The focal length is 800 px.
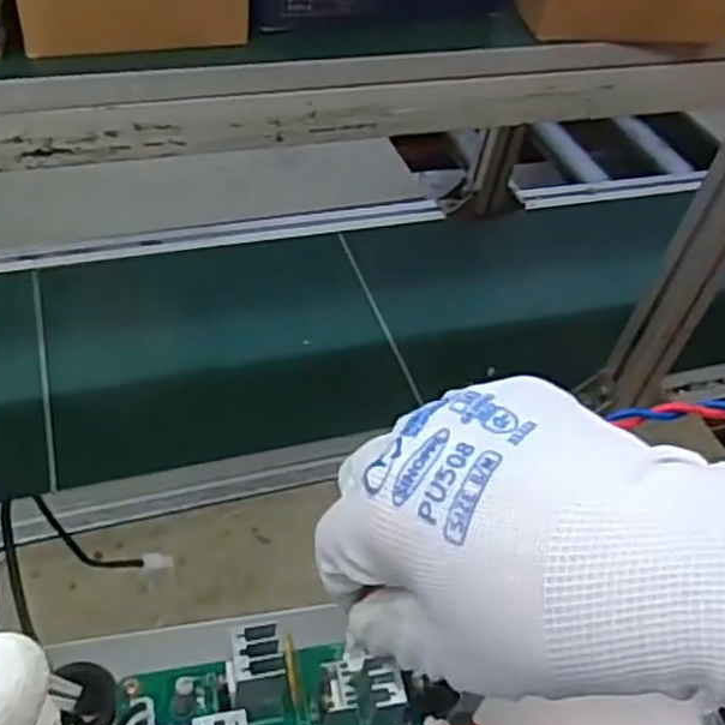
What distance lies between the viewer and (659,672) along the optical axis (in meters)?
0.18

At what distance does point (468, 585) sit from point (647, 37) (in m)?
0.47

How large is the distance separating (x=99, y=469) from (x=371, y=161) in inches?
25.33

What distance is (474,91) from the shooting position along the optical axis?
1.769 ft

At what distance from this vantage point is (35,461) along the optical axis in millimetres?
721

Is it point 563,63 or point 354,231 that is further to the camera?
point 354,231

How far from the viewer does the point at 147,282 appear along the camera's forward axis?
3.052 ft

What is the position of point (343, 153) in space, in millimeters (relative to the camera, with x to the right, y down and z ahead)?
(-29, -315, 1190)

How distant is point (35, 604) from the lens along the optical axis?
0.63 m

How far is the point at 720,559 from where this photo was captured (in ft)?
0.60

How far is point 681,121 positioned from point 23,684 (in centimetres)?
132.6

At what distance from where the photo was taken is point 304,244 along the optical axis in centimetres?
99.1

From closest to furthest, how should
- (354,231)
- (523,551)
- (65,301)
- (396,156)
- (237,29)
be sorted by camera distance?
(523,551)
(237,29)
(65,301)
(354,231)
(396,156)

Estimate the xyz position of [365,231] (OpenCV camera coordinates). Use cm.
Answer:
(0.3, -16.8, 101.6)

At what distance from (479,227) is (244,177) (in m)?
0.36

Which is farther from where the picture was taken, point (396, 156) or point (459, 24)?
point (396, 156)

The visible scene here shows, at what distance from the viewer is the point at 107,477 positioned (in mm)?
744

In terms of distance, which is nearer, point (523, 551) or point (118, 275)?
point (523, 551)

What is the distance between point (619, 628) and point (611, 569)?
1.2 centimetres

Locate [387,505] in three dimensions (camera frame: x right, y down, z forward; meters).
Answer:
(0.006, 0.036, 0.210)

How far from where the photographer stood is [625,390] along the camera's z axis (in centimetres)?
82.6

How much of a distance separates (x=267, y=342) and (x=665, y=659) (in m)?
0.73

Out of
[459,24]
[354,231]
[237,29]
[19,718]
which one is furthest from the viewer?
[354,231]
